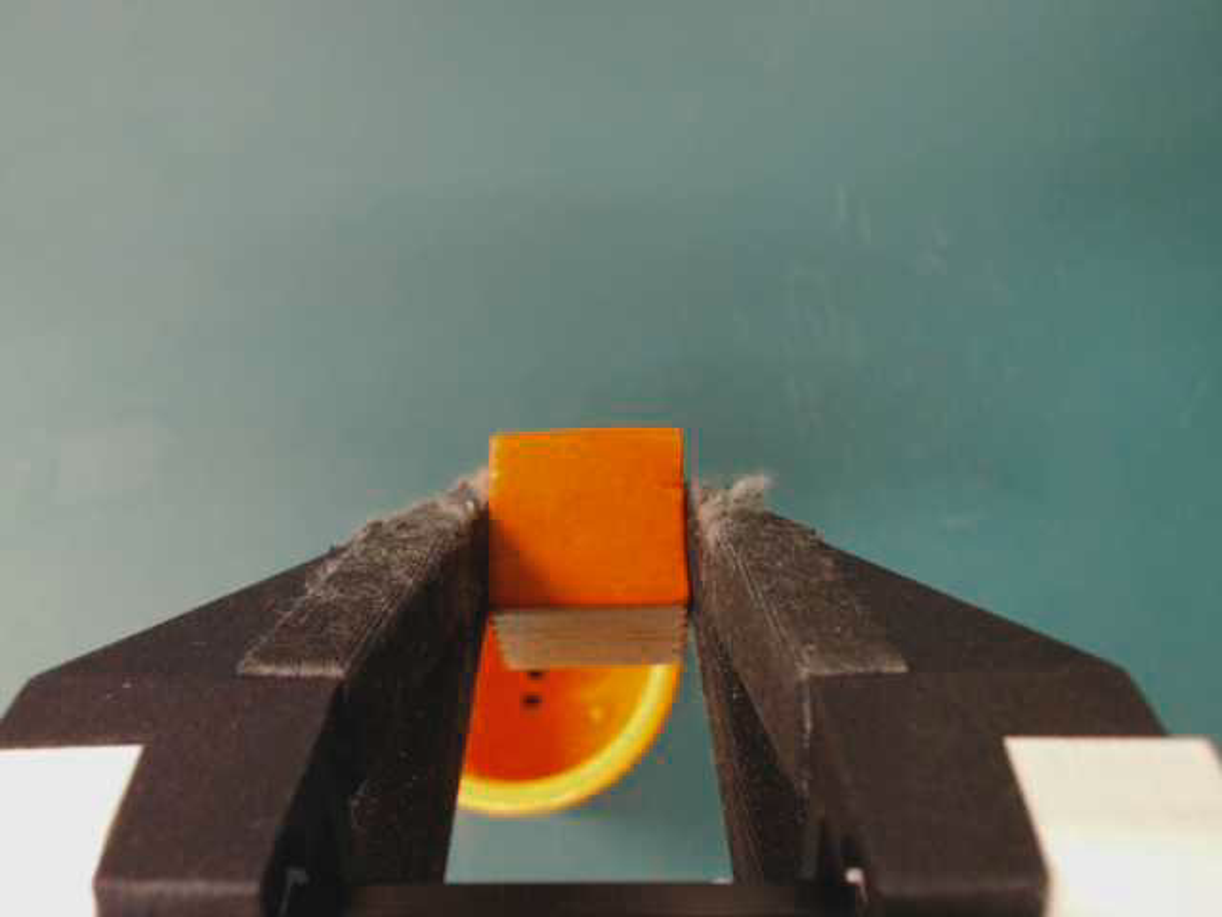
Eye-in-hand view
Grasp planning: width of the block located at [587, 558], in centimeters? Approximately 2.2cm
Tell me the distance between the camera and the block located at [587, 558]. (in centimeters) Approximately 14.1cm
